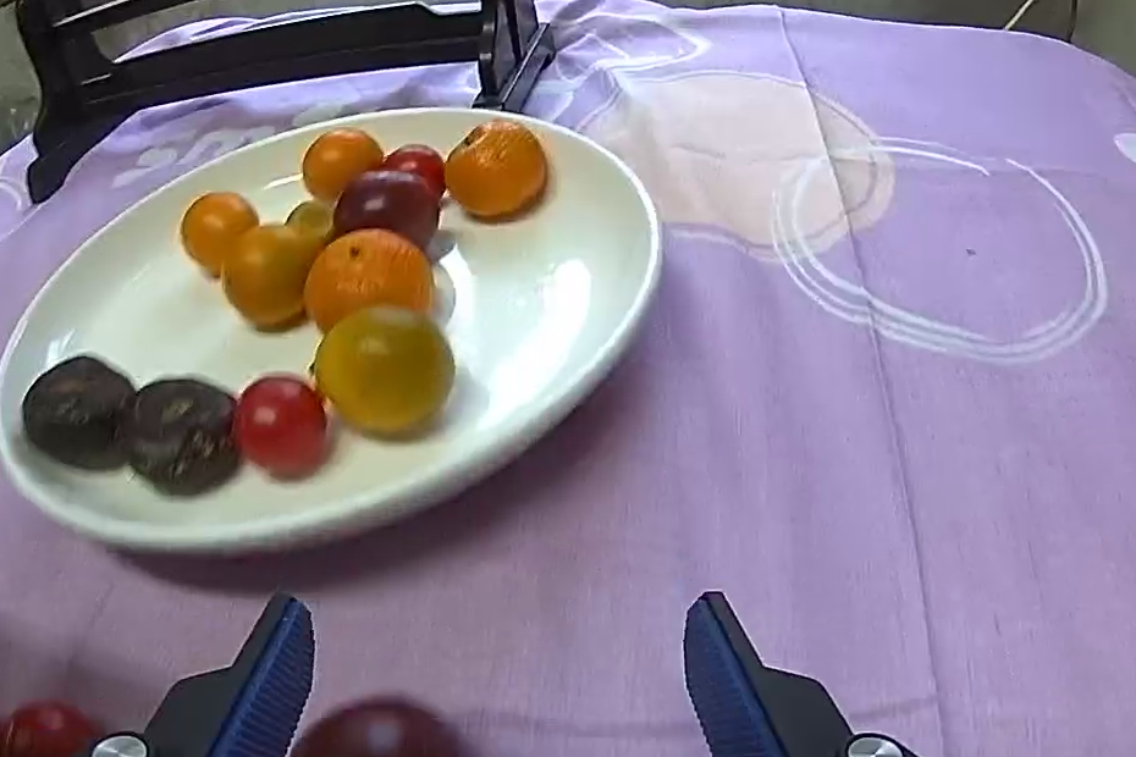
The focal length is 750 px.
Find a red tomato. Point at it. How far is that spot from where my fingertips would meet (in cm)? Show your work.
Where the fingertips would meet: pixel (507, 624), depth ≈ 12.9 cm
Red tomato: pixel (276, 419), depth ≈ 21.2 cm
Forward = object depth − fingertip depth = 21.2 − 12.9 = 8.3 cm
Right of the fingertips ≈ -6.6 cm
Down from the fingertips ≈ -3.6 cm
Total distance = √(forward² + right² + down²) = √(8.3² + (-6.6)² + (-3.6)²) = 11.2 cm
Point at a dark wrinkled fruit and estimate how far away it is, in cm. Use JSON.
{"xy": [181, 447], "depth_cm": 21.1}
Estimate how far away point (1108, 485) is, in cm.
17.5
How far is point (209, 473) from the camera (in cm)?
21.6
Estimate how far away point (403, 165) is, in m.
0.313
